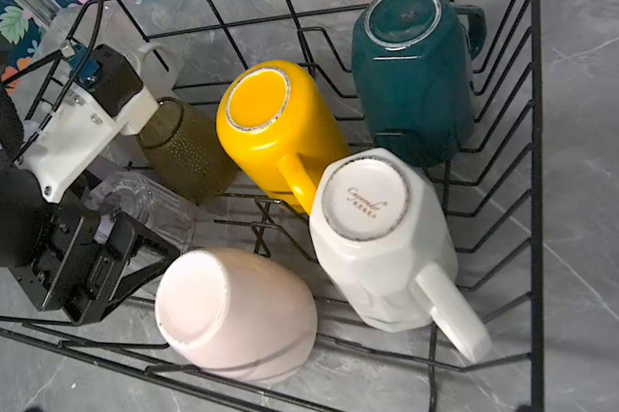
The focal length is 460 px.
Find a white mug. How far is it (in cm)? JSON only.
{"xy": [233, 306], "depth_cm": 25.9}
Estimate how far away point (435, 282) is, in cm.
23.7
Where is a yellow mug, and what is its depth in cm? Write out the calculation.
Position in the image: (278, 130)
Opposite edges: (245, 171), (322, 98)
Apparent size = √((322 − 245)² + (171 − 98)²) = 106 px
True size ≈ 7.2 cm
Depth = focal length × true size / apparent size = 460 × 7.2 / 106 = 31.2 cm
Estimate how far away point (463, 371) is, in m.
0.290
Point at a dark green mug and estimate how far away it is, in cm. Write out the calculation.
Position in the image: (414, 46)
Opposite edges: (353, 66), (469, 82)
Apparent size = √((469 − 353)² + (82 − 66)²) = 117 px
True size ≈ 7.5 cm
Depth = focal length × true size / apparent size = 460 × 7.5 / 117 = 29.5 cm
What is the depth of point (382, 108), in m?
0.306
